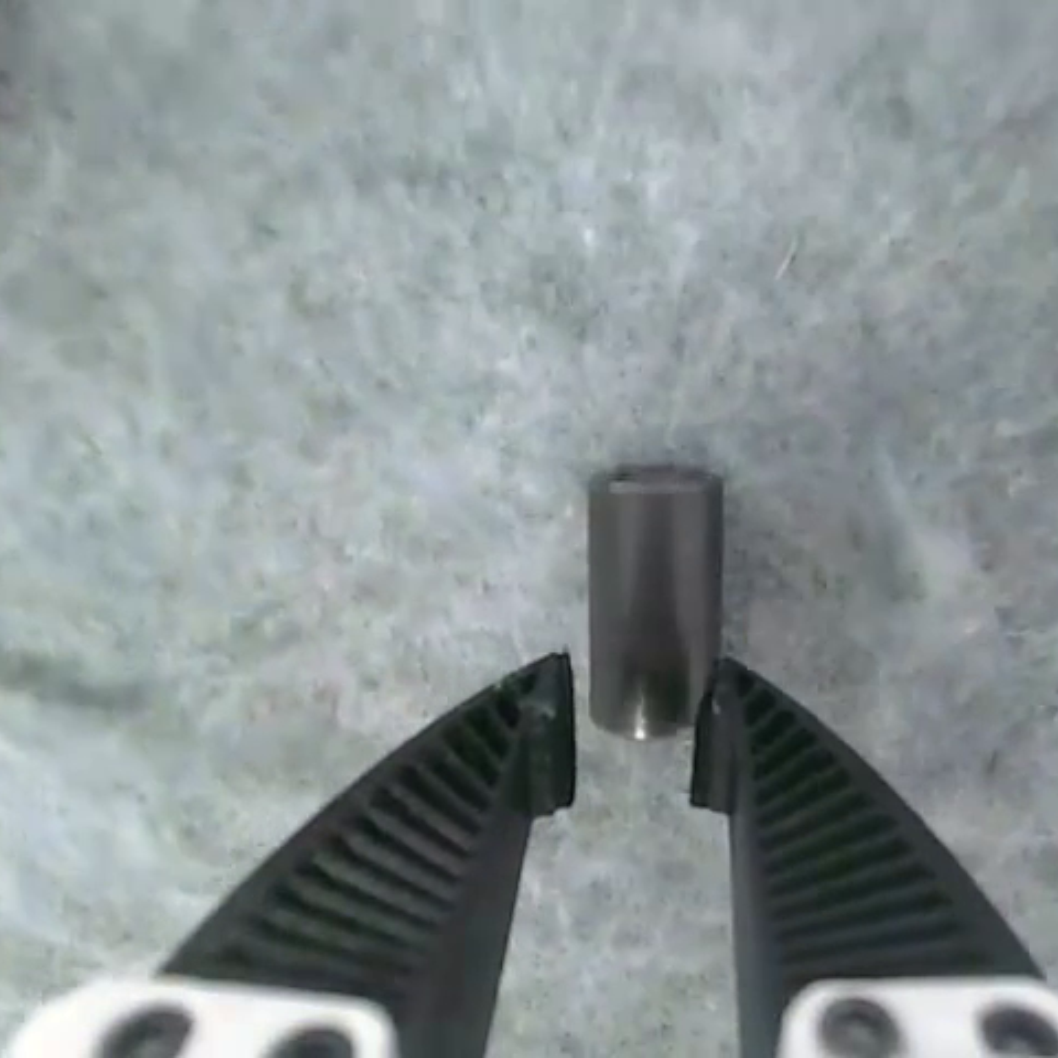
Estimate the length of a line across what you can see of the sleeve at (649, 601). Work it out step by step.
True span ≈ 1.7 cm
Edges: (589, 601), (721, 601)
Apparent span = 721 - 589 = 132 px
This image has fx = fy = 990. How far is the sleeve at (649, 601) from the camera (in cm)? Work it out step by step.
Distance from the camera = focal length * true span / apparent span = 990 * 1.7 / 132 = 12.8 cm
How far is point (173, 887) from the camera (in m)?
0.148
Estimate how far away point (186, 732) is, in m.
0.145
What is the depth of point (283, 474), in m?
0.139
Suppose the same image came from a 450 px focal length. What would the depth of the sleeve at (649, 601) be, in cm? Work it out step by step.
Distance from the camera = focal length * true span / apparent span = 450 * 1.7 / 132 = 5.8 cm
